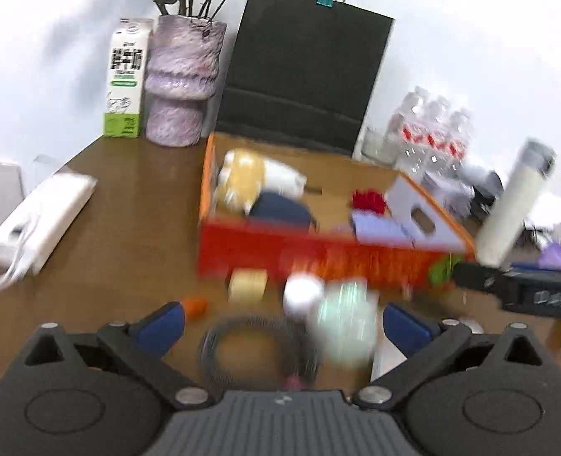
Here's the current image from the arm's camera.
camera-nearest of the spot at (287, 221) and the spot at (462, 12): The spot at (287, 221)
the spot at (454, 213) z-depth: 574 mm
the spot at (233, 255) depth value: 273 mm
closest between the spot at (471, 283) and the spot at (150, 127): The spot at (471, 283)
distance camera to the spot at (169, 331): 121 mm
